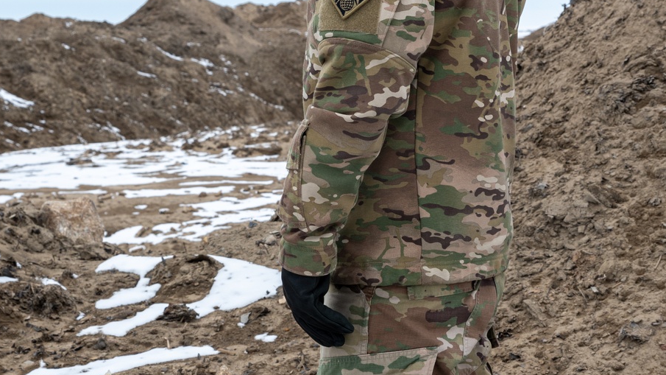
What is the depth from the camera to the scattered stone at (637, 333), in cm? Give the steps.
Opposite edges: (619, 330), (652, 333)
Real size across the line of sight ≈ 13.5 cm
Size in the image = √((652 − 619)² + (333 − 330)²) = 33 px
Focal length ≈ 810 px
Distance = focal length × real size / size in the image = 810 × 13.5 / 33 = 331.4 cm
